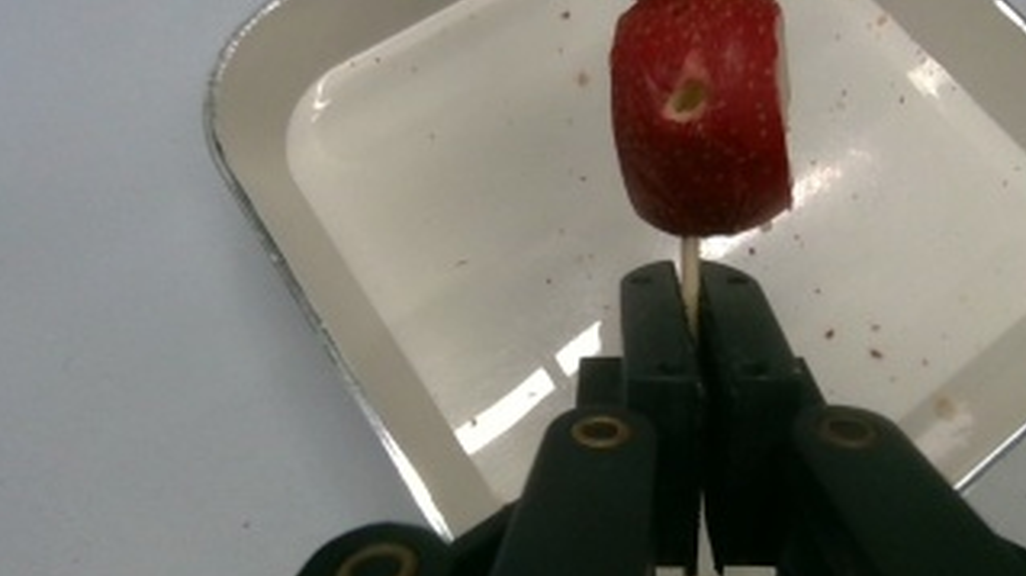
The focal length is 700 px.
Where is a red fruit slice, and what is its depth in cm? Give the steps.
Pixel: (699, 65)
Edges: (612, 113), (782, 104)
Span in pixels = √((782 - 612)² + (113 - 104)²) = 170 px
Physical span ≈ 2.0 cm
Distance from the camera = focal length · physical span / span in pixels = 700 · 2.0 / 170 = 8.2 cm
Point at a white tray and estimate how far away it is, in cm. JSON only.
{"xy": [969, 265], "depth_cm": 14.3}
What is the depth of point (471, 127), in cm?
14.8
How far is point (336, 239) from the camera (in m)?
0.14
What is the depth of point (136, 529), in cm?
12.2
